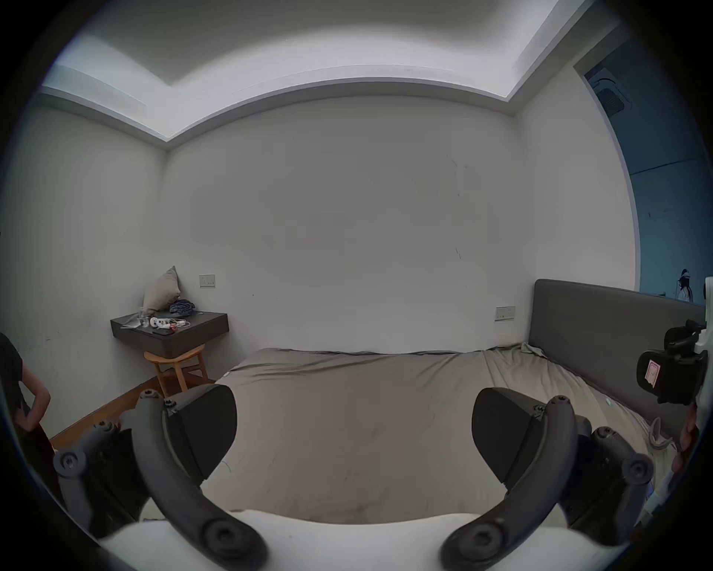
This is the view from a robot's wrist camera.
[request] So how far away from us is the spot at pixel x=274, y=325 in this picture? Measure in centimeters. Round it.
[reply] Its depth is about 136 centimeters.
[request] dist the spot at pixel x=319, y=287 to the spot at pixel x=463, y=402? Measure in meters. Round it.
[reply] It comes to 1.02 meters.
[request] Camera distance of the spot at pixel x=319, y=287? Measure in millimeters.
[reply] Looks like 1309 millimeters.
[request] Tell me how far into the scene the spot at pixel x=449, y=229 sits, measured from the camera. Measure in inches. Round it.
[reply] About 48 inches from the camera.
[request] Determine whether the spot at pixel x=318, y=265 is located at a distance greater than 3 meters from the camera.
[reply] No
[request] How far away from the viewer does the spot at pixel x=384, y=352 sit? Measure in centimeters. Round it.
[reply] The depth is 133 centimeters.
